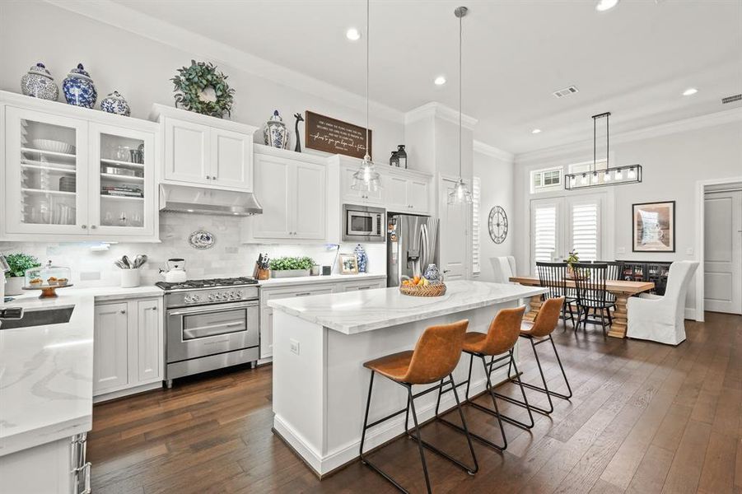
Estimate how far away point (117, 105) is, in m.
3.125
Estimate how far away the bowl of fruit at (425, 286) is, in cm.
279.9
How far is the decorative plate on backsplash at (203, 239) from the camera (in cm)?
382.0
